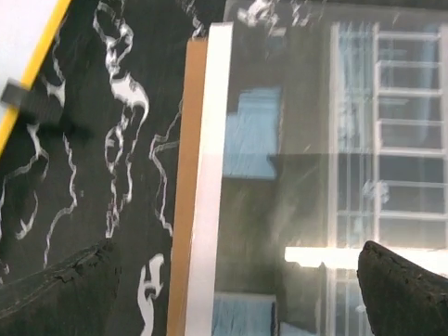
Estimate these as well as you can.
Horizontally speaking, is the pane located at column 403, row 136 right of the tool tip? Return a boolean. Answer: true
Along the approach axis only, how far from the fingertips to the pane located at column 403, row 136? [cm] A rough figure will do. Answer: About 9 cm.
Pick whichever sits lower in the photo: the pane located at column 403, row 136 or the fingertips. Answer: The fingertips.
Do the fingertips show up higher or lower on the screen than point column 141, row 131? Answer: Lower.
